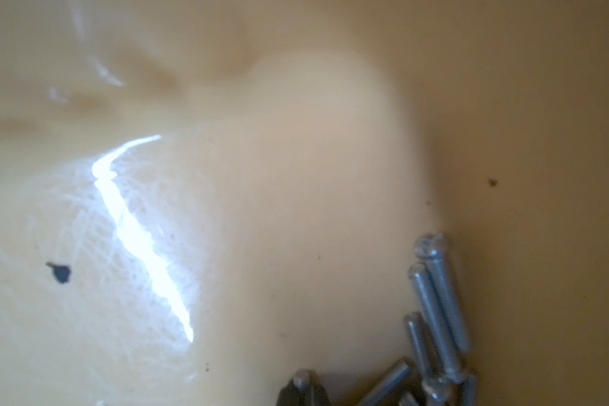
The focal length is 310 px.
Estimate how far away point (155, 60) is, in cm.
7.3
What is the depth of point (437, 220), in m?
0.087
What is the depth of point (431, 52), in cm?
7.7
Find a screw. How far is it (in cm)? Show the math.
Position in the image: (422, 286)
Edge pixels: (414, 264), (458, 382)
Size in the image = √((458 − 414)² + (382 − 264)²) = 126 px
Actual size ≈ 3.8 cm
Distance = focal length × actual size ÷ size in the image = 310 × 3.8 ÷ 126 = 9.3 cm
